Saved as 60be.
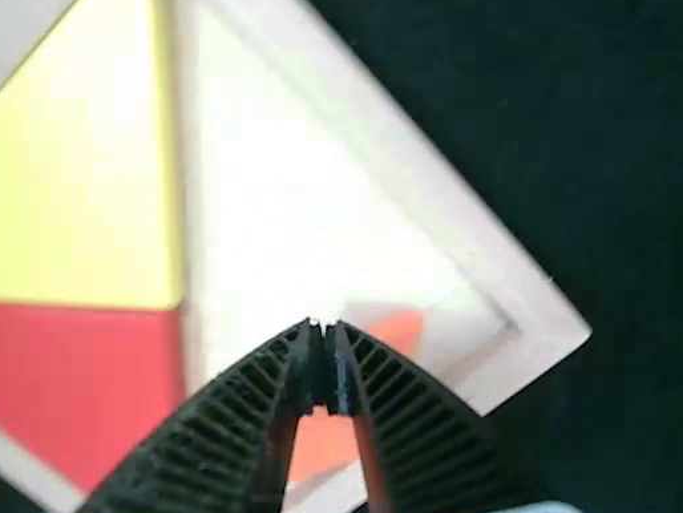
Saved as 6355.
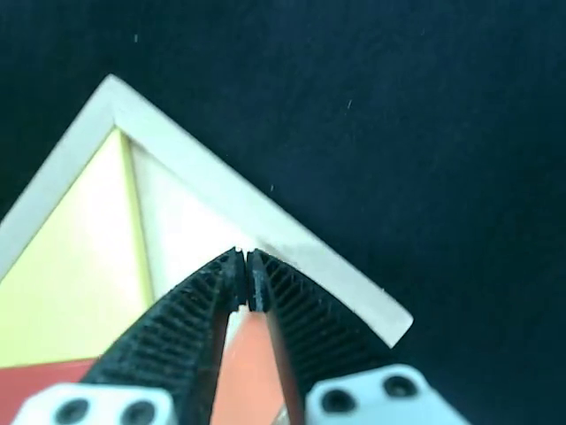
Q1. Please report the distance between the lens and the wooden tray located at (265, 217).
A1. 13.3 cm or so.

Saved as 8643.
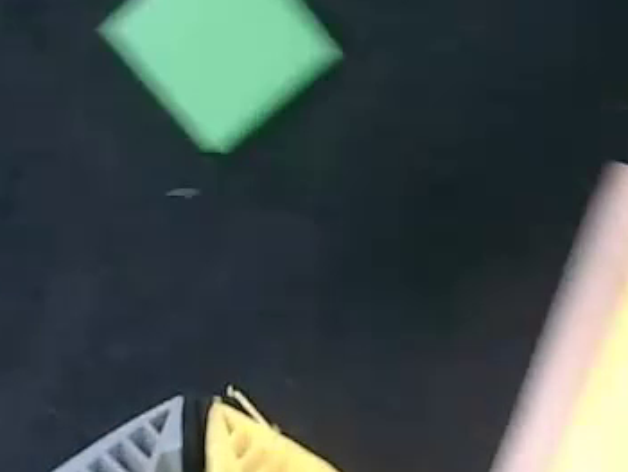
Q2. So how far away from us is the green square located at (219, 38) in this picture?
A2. I'd say 17.7 cm.

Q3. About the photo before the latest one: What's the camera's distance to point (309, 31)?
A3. Looks like 12.5 cm.

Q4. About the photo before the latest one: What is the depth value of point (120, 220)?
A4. I'd estimate 12.8 cm.

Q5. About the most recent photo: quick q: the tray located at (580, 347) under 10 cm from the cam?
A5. nope

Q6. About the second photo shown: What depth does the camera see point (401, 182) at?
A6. Maybe 13.4 cm.

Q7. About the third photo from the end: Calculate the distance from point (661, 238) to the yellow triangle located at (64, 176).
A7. I'd say 12.1 cm.

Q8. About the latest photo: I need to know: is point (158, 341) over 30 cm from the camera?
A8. nope

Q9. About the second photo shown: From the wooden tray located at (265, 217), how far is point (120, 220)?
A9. 4.6 cm or so.

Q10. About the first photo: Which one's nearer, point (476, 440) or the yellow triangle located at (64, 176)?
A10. Point (476, 440) is closest.

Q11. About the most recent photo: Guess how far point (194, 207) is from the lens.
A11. Point (194, 207) sits about 18.7 cm away.

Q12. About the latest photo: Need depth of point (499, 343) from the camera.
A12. Depth: 20.0 cm.

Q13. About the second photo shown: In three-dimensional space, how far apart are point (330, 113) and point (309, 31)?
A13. The distance is about 2.6 cm.

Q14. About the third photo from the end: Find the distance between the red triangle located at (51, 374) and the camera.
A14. Its depth is about 13.6 cm.

